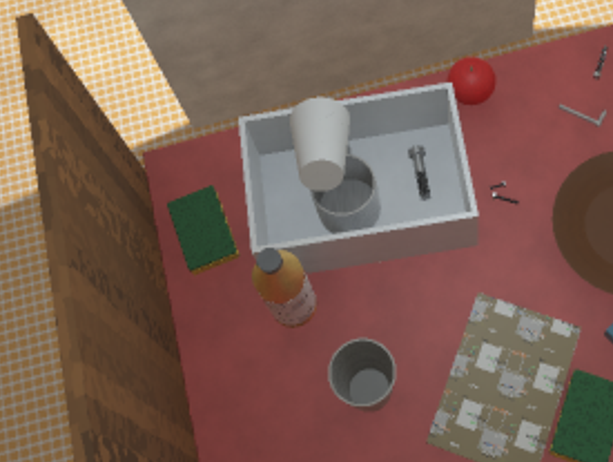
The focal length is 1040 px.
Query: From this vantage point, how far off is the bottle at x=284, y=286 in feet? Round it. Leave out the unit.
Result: 4
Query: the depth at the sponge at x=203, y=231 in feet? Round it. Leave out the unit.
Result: 5
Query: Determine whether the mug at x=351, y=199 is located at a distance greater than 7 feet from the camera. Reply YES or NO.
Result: NO
